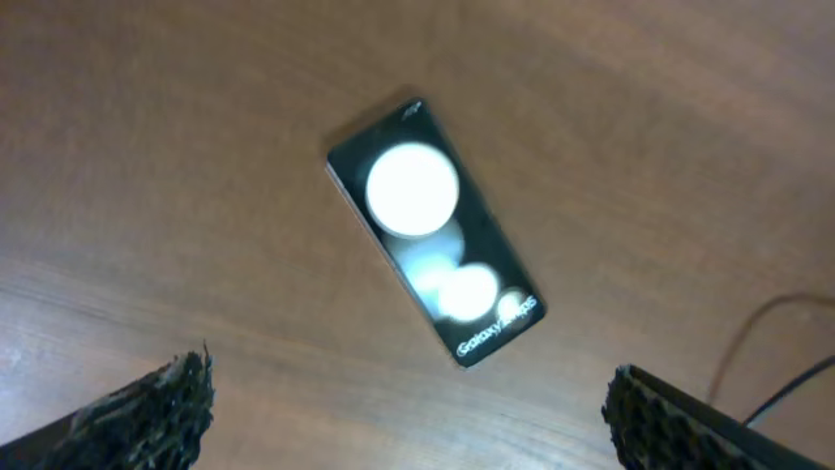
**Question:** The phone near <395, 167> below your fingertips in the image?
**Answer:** no

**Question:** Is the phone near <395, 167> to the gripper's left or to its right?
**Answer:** left

